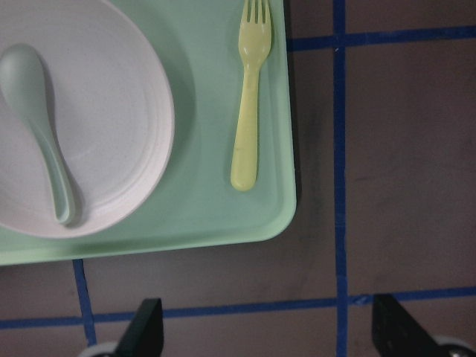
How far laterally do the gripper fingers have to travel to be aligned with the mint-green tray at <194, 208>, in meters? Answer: left 0.053
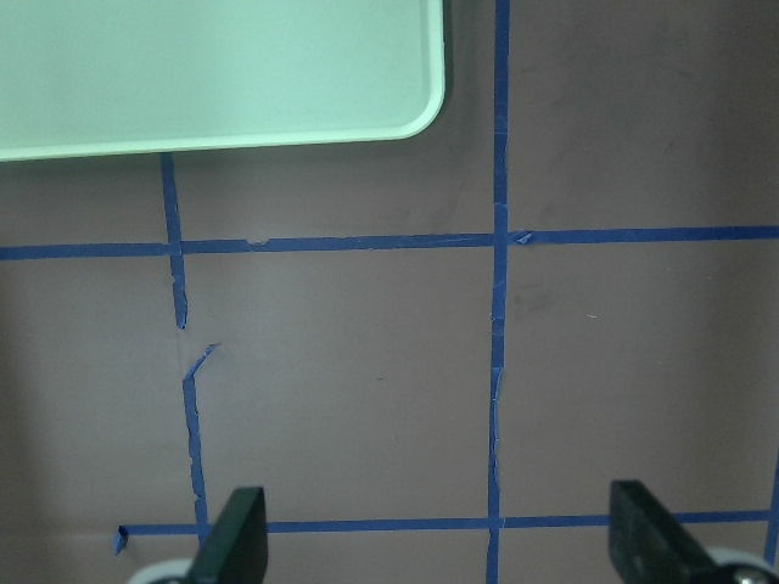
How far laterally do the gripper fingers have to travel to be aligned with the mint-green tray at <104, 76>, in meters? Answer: left 0.217
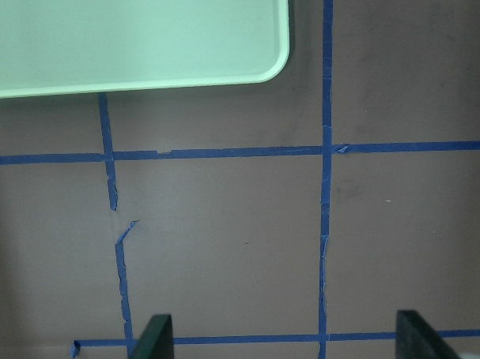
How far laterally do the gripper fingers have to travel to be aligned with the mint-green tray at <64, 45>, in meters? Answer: left 0.213
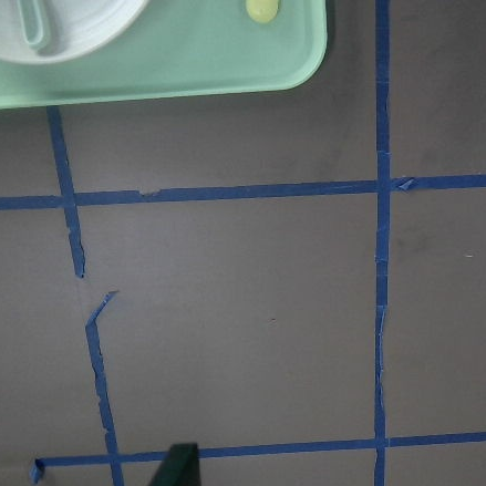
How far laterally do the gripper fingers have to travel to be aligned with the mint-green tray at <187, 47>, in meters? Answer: left 0.104
